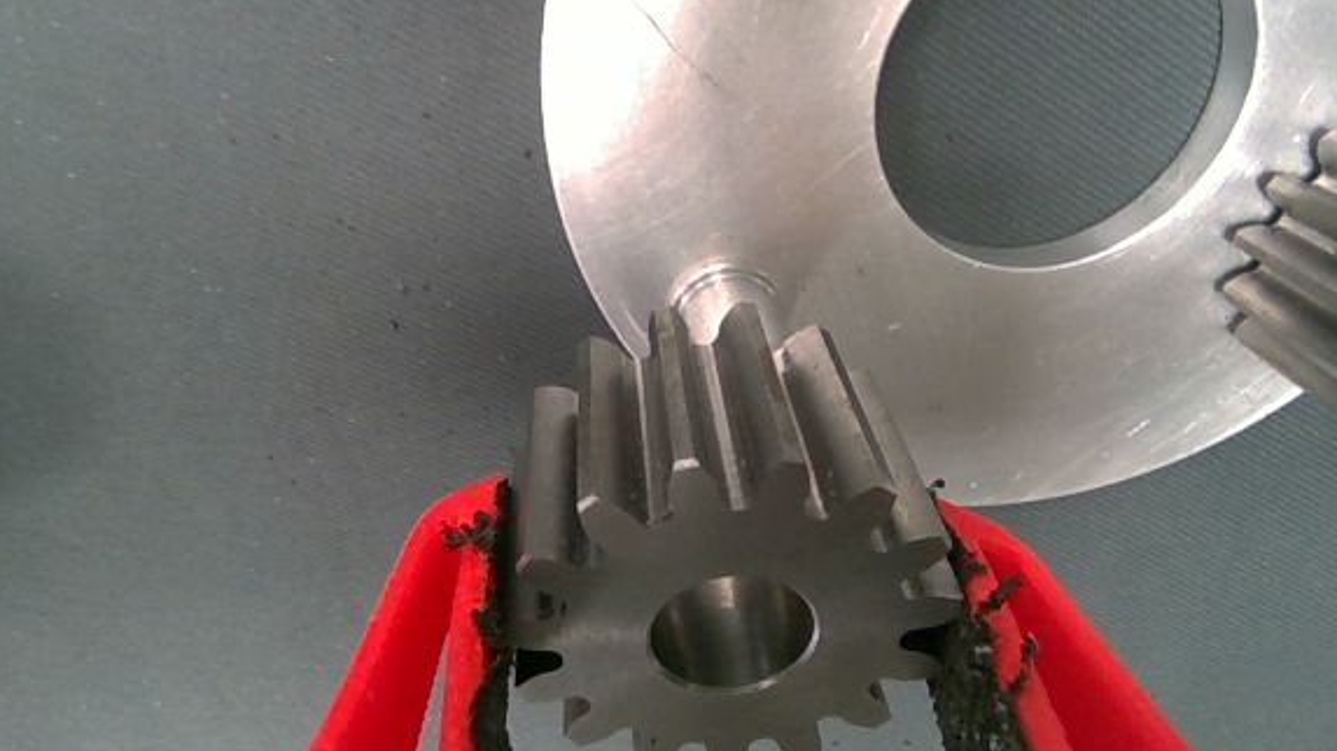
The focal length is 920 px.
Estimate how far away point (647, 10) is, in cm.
11.5
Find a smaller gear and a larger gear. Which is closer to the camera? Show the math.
Smaller gear: pixel (1296, 292), depth ≈ 12.5 cm
Larger gear: pixel (731, 535), depth ≈ 7.7 cm
Comparison: 7.7 < 12.5
Answer: larger gear
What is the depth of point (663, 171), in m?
0.124
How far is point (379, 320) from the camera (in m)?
0.139
